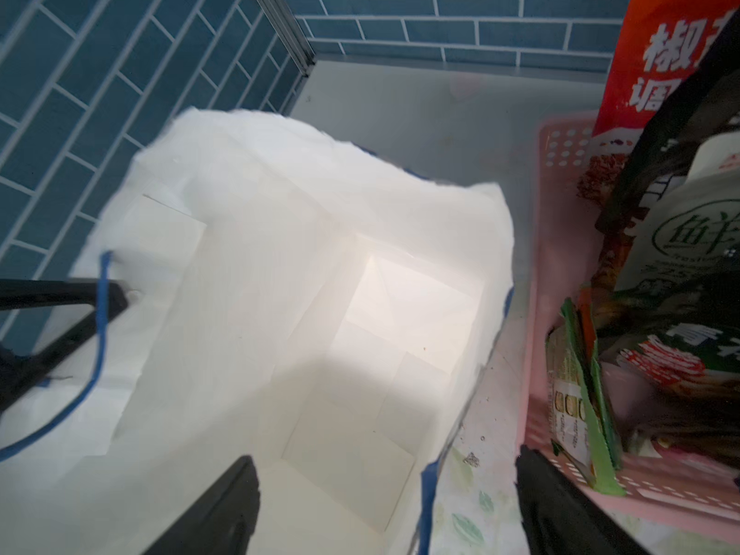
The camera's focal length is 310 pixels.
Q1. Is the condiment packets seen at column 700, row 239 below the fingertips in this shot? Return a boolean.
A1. False.

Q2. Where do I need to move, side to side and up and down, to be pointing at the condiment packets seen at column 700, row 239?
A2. You'd go 19.7 cm right and 2.6 cm up.

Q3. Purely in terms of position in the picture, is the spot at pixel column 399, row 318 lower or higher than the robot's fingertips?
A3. The spot at pixel column 399, row 318 is higher in the picture.

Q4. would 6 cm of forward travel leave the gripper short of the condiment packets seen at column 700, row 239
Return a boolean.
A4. True

